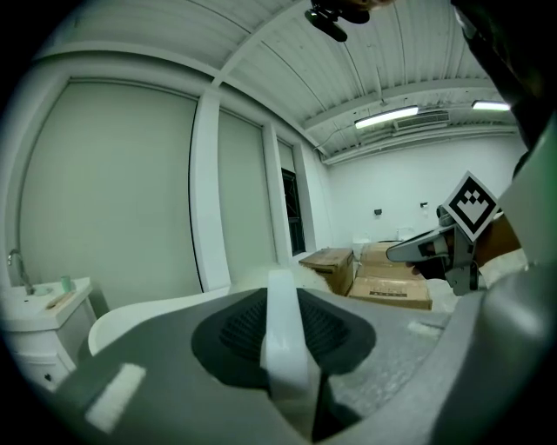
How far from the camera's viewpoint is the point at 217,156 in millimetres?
1038

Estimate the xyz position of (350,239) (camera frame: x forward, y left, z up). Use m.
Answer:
(2.971, -1.714, -0.383)

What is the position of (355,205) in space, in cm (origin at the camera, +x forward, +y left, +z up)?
(287.4, -180.4, 43.8)

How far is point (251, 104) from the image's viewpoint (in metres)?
1.336

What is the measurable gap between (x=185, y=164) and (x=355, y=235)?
123.13 inches

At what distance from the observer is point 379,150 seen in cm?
238.3

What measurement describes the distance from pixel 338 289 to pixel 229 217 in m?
1.289

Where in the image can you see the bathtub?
(149,308)

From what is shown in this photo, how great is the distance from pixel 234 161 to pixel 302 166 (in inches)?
51.60

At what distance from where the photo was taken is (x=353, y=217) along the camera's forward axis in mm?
2913

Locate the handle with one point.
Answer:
(284, 340)

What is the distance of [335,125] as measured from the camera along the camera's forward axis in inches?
79.74

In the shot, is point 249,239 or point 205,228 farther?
point 249,239

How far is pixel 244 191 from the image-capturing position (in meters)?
1.411

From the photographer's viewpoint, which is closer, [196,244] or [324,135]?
[196,244]

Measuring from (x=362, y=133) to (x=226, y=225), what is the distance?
10.510 feet

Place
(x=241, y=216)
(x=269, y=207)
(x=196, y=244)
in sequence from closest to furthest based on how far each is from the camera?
(x=196, y=244), (x=241, y=216), (x=269, y=207)

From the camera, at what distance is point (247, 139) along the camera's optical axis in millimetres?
1501

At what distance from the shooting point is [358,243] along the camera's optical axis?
2.383m
